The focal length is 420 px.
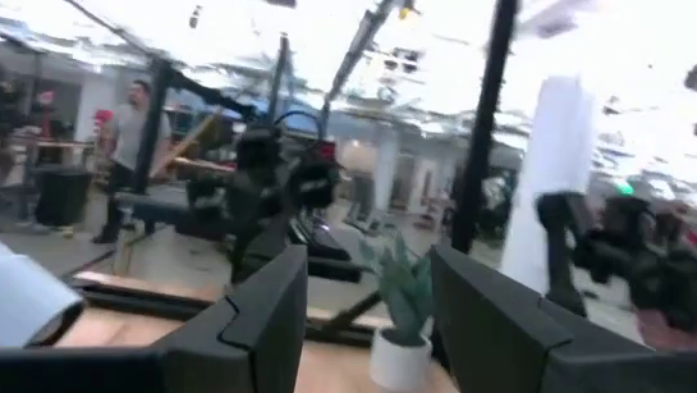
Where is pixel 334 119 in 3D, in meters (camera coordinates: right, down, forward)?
(-0.147, -0.776, 4.173)

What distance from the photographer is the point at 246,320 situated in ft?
0.217

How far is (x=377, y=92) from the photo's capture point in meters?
4.180

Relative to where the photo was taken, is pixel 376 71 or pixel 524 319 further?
pixel 376 71

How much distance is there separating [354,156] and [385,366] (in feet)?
11.665

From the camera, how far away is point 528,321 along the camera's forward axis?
0.219 feet

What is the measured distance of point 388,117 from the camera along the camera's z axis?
4205mm

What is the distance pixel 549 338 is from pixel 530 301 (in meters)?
0.012

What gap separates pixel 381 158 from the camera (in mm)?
4173

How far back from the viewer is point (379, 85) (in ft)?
13.685

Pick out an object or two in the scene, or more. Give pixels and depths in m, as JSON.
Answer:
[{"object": "green spiky plant", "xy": [404, 302], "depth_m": 0.718}]

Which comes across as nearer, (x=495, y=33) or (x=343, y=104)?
(x=495, y=33)

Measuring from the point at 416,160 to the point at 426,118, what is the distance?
1.460 feet

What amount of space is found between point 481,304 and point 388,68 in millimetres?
4283

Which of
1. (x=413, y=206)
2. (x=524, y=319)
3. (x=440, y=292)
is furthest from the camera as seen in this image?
(x=413, y=206)

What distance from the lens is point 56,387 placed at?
3.5cm

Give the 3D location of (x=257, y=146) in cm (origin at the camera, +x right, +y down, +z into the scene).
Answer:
(-12.4, -6.8, 55.8)

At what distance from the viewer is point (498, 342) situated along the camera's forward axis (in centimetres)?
7.2
